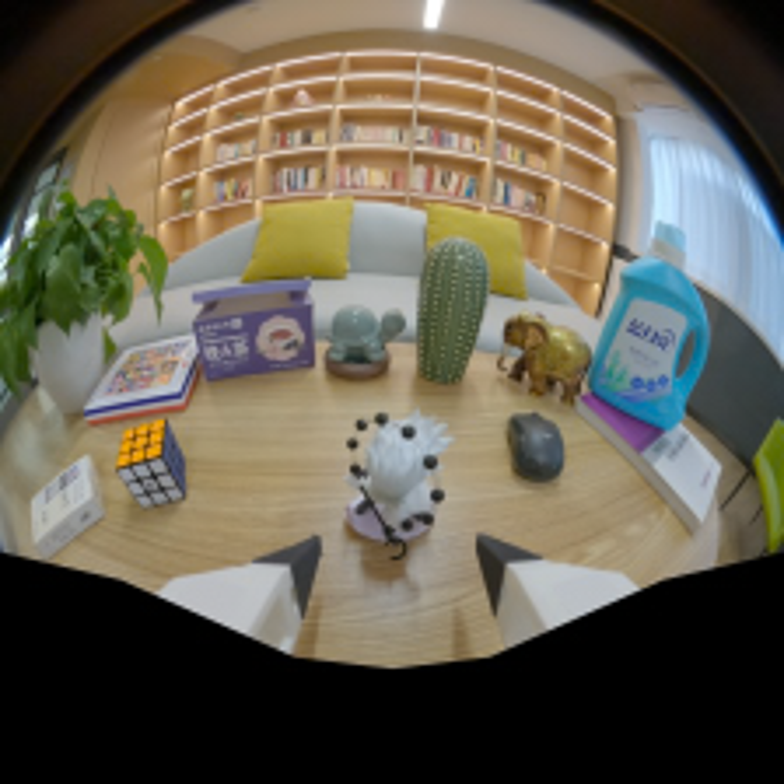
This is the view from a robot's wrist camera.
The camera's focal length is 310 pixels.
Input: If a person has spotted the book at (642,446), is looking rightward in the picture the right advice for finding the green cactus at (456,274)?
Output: No.
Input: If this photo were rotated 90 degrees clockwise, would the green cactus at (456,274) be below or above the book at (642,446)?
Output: Above.
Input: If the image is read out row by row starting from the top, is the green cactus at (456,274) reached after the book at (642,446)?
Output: No.
